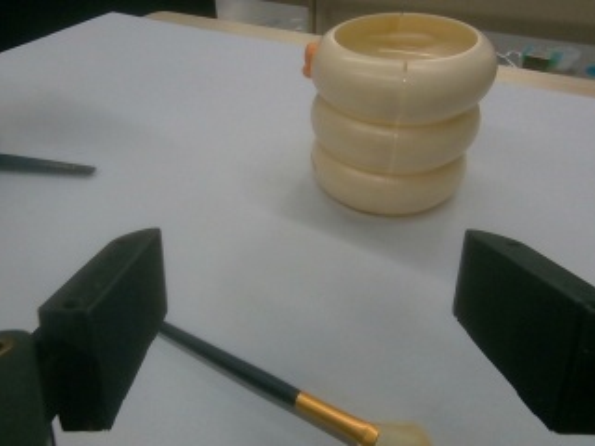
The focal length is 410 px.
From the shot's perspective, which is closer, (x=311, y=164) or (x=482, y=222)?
(x=482, y=222)

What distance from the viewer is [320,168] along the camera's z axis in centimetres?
27.1

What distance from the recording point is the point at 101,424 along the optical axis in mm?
66

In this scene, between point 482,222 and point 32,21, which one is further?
point 32,21

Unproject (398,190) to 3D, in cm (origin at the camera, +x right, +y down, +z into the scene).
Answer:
(6.0, -1.9, 24.5)

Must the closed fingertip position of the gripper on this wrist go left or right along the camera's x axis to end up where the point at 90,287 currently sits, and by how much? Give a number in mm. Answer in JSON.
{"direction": "left", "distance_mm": 37}

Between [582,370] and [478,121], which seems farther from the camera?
[478,121]

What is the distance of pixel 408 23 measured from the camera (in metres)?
0.266

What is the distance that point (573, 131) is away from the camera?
338 mm

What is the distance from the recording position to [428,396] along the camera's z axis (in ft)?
0.586

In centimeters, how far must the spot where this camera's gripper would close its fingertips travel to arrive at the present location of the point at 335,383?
9.9

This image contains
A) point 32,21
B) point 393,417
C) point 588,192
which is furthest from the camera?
point 32,21

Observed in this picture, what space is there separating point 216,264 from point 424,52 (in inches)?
7.70

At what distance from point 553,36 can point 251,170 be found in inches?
60.20

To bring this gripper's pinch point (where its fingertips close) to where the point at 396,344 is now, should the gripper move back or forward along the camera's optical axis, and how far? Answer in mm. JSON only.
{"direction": "forward", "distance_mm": 85}

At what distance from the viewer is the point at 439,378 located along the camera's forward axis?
184 millimetres

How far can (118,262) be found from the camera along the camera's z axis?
0.076 meters

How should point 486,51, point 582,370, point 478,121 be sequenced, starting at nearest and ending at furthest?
point 582,370 < point 486,51 < point 478,121

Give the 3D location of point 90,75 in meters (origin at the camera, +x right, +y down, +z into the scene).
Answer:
(-0.246, -0.175, 0.462)

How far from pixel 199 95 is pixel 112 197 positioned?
0.169 metres

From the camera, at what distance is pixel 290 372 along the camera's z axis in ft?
0.621

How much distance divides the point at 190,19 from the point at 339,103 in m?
0.549

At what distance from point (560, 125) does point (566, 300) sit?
337 millimetres

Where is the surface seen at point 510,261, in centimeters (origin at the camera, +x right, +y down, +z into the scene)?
(4.3, 0.8, 8.4)

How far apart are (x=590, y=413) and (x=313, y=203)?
0.214 metres

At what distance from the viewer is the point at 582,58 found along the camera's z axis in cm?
198.4

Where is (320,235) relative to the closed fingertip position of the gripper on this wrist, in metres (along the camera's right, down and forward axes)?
(0.012, 0.001, 0.143)
